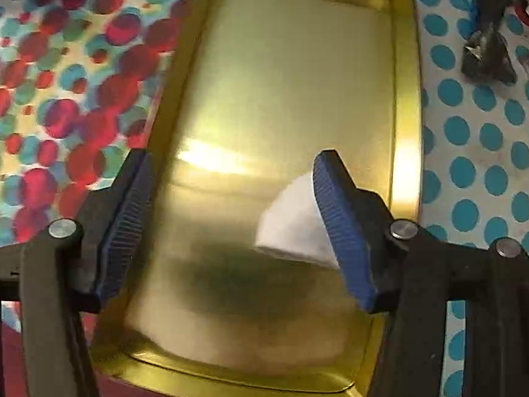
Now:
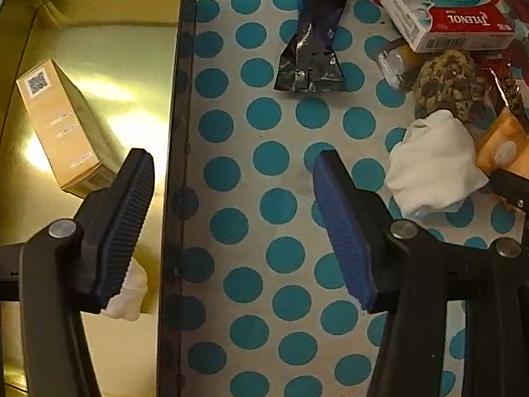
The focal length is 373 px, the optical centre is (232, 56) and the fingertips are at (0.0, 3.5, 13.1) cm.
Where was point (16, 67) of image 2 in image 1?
[204, 15]
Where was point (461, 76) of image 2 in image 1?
out of view
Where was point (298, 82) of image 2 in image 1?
[480, 70]
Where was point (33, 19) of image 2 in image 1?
out of view
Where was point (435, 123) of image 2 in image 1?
out of view
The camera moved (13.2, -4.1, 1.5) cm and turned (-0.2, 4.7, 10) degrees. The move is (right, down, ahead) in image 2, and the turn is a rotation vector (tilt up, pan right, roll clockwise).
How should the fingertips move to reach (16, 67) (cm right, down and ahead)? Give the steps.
Same point in image 1: (204, 15)
Lens distortion: too large to triangulate
Estimated depth ~ 27.5 cm
Right of the camera ~ -18.2 cm
Down from the camera ~ 0.9 cm
From the fingertips = (right, down, depth) - fingertips = (-18.2, 0.9, 27.5) - (0.0, 3.5, 13.1) = (-18.2, -2.6, 14.4) cm
Would closing now pinch that exact spot? no
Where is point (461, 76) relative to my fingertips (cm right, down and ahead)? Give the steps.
Same point in image 1: out of view, so can't triangulate
Estimated depth ~ 21.0 cm
Right of the camera ~ 15.0 cm
Down from the camera ~ 1.3 cm
From the fingertips = (right, down, depth) - fingertips = (15.0, 1.3, 21.0) - (0.0, 3.5, 13.1) = (15.0, -2.2, 7.9) cm
Would closing now pinch that exact spot? no
